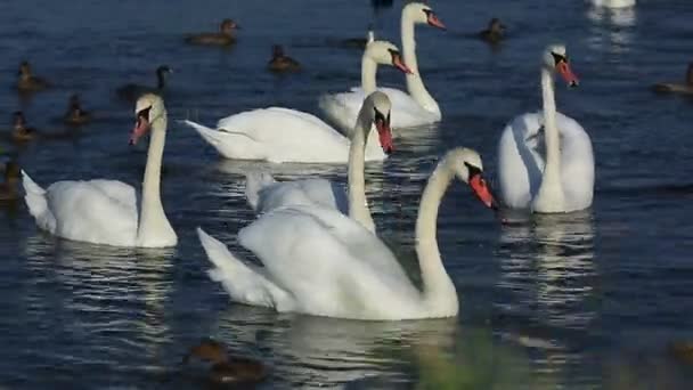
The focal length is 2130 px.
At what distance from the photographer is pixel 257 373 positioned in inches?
471

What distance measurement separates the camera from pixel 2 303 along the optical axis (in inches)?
546

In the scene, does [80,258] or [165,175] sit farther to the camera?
[165,175]

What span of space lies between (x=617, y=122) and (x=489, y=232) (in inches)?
194

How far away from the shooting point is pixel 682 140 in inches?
778

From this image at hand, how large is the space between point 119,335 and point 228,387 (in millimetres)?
1423

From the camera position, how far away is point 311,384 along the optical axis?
11.8 m

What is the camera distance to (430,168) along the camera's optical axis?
18.9 m

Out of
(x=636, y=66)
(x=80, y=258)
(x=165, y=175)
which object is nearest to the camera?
(x=80, y=258)

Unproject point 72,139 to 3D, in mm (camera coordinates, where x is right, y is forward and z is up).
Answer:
(-2552, 19812, 515)

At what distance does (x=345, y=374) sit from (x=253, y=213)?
15.5 ft

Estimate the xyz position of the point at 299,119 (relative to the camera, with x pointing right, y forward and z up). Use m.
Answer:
(-0.43, 19.22, 0.68)

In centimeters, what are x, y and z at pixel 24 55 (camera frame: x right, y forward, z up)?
(-367, 2423, 159)

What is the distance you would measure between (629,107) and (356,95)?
111 inches

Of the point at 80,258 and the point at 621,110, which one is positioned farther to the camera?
the point at 621,110

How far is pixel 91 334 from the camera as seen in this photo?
42.5ft

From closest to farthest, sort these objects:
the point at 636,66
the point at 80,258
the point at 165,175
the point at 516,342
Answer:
the point at 516,342 → the point at 80,258 → the point at 165,175 → the point at 636,66

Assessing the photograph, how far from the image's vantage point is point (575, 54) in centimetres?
2466

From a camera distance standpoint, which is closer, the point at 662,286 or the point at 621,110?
the point at 662,286

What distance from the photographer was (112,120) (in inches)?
828

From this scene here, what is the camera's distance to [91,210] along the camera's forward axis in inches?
614

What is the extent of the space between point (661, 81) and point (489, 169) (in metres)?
4.81

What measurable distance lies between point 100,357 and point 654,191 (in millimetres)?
6549
